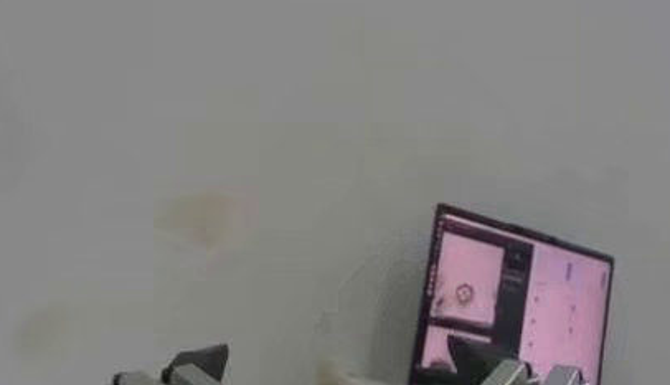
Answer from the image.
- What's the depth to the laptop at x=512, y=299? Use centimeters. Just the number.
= 81.7
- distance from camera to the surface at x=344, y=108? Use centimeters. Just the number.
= 80.8
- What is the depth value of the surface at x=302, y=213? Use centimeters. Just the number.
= 77.8
